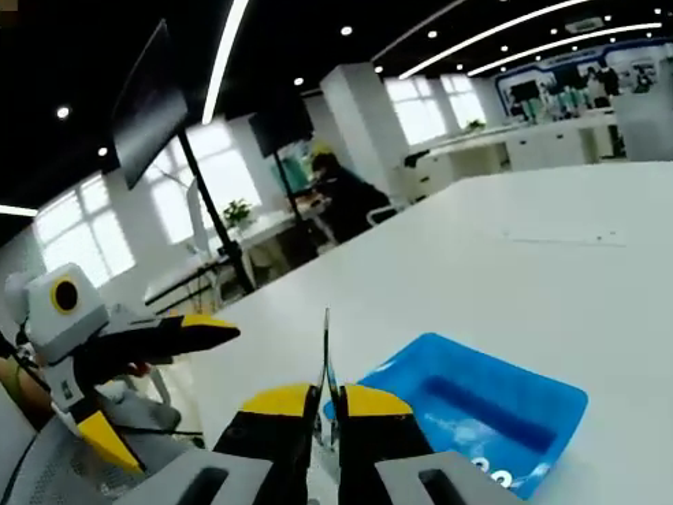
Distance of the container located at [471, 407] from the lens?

That's 20.3 cm.

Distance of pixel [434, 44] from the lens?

That's 382.5 cm.

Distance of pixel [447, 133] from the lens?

That's 542.4 cm.

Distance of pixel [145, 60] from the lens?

That's 59.6 cm.

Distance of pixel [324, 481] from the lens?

That's 18.7 cm.

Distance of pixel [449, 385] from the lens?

That's 23.6 cm.

